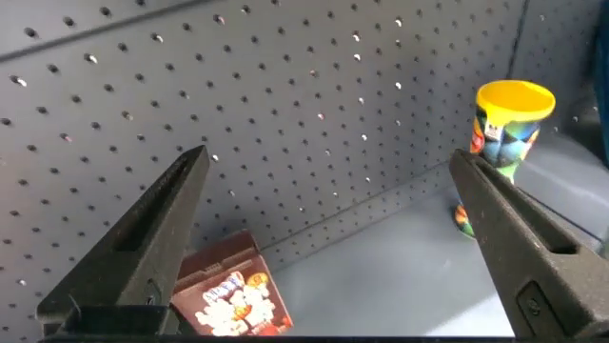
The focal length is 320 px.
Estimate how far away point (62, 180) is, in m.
0.262
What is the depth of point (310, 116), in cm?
33.7
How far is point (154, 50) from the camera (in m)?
0.241
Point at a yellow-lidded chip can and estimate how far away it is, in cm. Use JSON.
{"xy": [503, 133], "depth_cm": 32.4}
